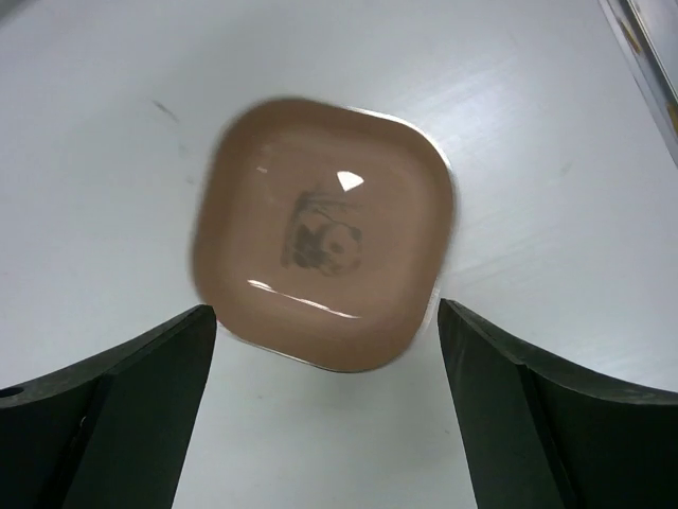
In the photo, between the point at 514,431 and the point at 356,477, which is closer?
the point at 514,431

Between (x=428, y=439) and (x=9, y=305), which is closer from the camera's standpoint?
(x=428, y=439)

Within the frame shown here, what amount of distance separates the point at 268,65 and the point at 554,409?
0.260 meters

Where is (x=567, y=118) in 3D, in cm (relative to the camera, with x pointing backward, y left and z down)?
(-23.5, -12.8, -7.9)

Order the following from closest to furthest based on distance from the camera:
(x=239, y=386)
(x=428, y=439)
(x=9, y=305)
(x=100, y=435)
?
1. (x=100, y=435)
2. (x=428, y=439)
3. (x=239, y=386)
4. (x=9, y=305)

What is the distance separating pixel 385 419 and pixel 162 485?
184mm

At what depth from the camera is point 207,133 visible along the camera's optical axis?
0.907 ft

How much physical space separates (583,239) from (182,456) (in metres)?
0.229

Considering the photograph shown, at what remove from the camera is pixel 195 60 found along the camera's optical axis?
0.902ft

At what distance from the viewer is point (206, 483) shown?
0.967 feet

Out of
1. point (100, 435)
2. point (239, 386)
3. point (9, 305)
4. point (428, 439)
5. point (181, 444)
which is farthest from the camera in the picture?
point (9, 305)

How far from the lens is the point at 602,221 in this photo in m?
0.236

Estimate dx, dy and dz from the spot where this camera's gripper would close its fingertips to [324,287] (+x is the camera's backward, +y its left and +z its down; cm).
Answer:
(-11.6, 0.5, 0.0)

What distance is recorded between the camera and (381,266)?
25.7 centimetres

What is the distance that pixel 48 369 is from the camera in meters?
0.314

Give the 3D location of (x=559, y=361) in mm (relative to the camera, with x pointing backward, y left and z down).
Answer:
(-90, -47, 22)

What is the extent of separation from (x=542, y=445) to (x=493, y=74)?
0.738 ft

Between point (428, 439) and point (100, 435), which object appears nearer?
point (100, 435)

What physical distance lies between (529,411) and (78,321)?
1.060 feet

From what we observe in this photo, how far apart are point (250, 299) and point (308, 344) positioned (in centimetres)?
4.8

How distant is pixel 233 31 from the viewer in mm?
269

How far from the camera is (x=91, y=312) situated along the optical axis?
11.92 inches

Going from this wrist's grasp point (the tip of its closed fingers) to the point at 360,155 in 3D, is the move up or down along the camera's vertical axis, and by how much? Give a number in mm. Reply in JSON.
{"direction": "up", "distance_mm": 82}

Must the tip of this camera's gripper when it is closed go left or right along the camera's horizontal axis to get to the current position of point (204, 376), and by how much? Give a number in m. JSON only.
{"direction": "left", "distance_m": 0.040}

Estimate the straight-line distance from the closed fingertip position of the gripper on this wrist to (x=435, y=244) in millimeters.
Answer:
122

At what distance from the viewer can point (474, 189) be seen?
9.73 inches

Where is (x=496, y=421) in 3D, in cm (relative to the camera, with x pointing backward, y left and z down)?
(-9.4, -3.5, 3.7)
